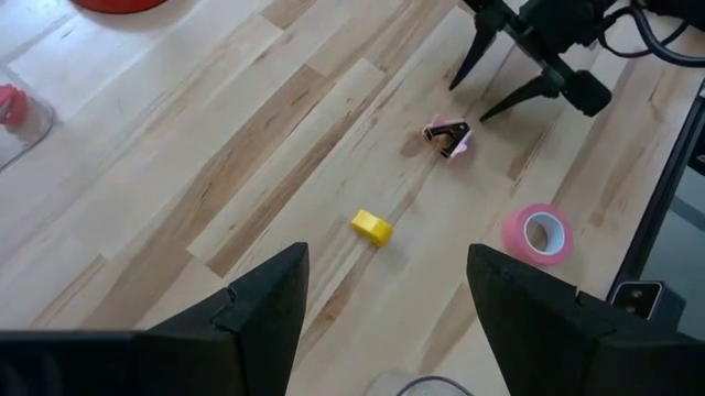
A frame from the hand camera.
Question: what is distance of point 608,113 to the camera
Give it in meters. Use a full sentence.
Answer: In this image, the depth of point 608,113 is roughly 0.429 m.

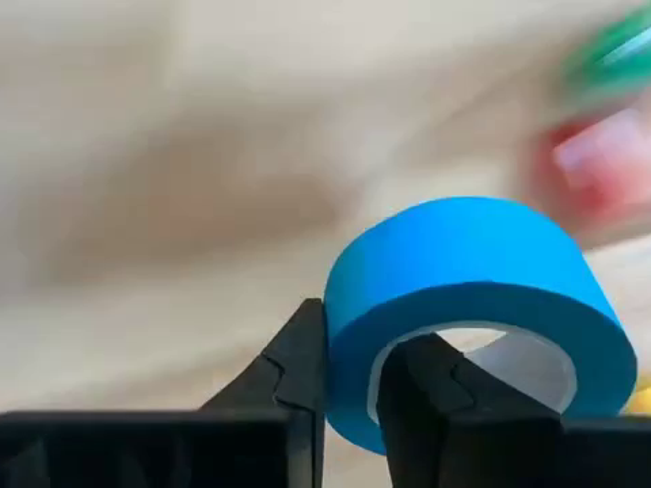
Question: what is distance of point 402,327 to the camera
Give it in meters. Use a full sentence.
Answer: In this image, the depth of point 402,327 is roughly 0.075 m.

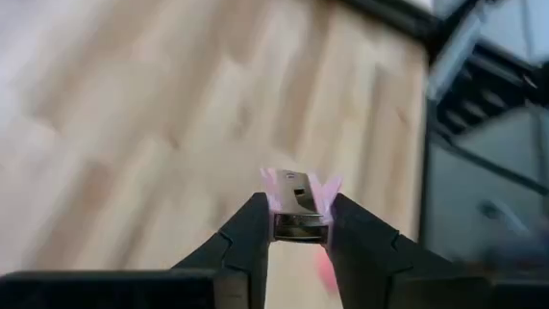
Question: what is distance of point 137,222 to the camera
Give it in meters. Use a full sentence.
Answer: In this image, the depth of point 137,222 is roughly 0.318 m.

